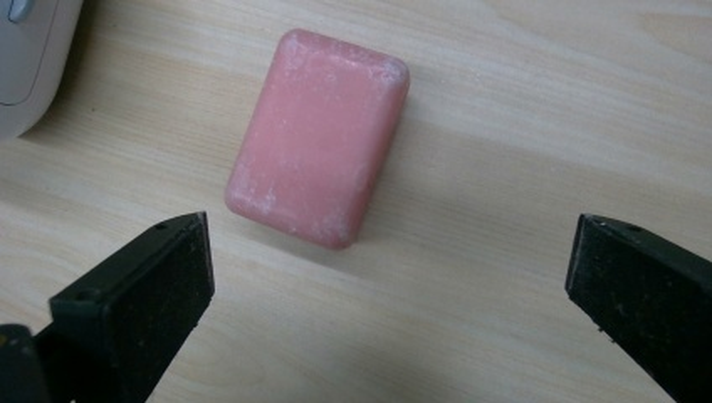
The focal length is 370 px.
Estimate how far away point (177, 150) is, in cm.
17.4
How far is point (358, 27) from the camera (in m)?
0.165
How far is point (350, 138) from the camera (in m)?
0.133
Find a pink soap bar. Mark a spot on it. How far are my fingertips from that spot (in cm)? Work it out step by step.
Where the fingertips would meet: pixel (384, 222), depth ≈ 11.2 cm
Pink soap bar: pixel (335, 89), depth ≈ 13.4 cm
Forward = object depth - fingertip depth = 13.4 - 11.2 = 2.2 cm
Right of the fingertips ≈ -1.6 cm
Down from the fingertips ≈ -4.8 cm
Total distance = √(forward² + right² + down²) = √(2.2² + (-1.6)² + (-4.8)²) = 5.5 cm
